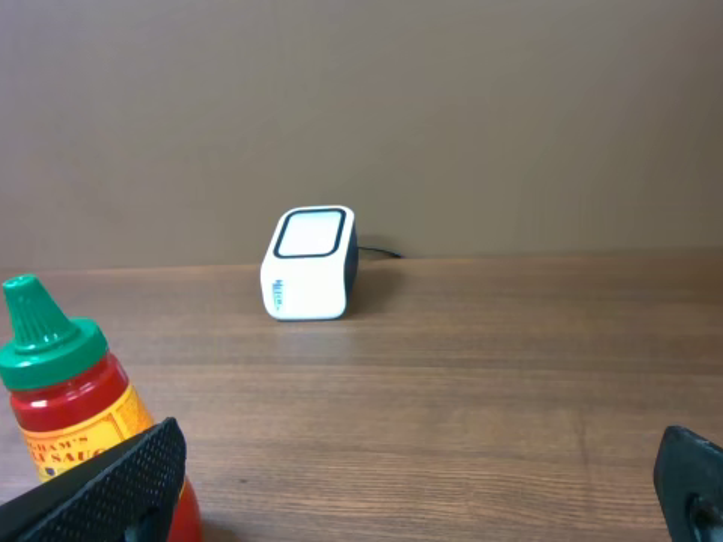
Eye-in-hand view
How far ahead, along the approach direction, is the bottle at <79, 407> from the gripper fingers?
Roughly 3.7 inches.
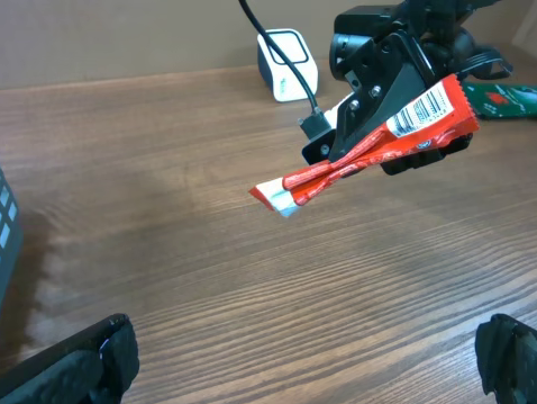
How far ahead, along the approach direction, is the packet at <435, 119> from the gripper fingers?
Roughly 4.6 inches.
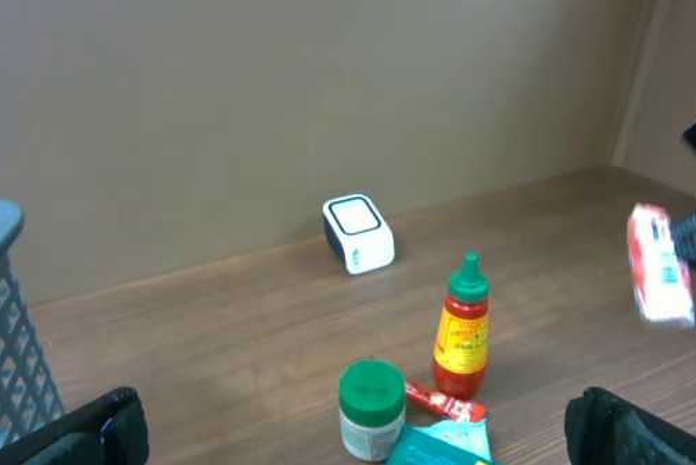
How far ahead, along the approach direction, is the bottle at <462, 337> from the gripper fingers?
Roughly 12.3 inches.
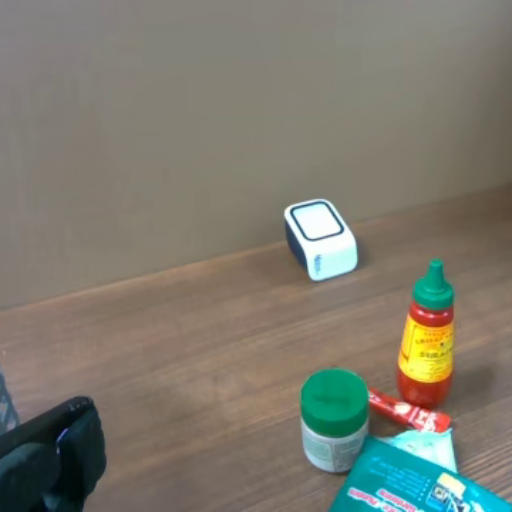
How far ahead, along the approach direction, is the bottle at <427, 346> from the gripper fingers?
Roughly 12.3 inches.
